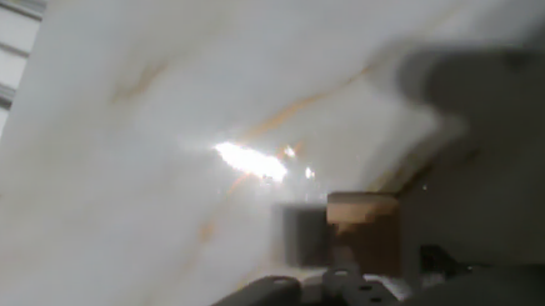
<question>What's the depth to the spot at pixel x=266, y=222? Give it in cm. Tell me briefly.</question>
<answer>I'd say 26.6 cm.</answer>
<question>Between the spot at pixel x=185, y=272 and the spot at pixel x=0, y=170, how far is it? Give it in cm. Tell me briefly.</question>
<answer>About 10.2 cm apart.</answer>
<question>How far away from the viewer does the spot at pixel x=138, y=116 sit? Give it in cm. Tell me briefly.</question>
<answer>Close to 27.0 cm.</answer>
